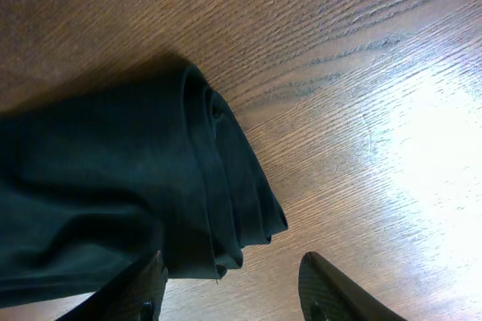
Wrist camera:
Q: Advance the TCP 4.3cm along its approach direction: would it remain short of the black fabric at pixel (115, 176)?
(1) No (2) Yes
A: (2) Yes
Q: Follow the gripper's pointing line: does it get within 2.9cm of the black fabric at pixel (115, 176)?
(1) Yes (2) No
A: (2) No
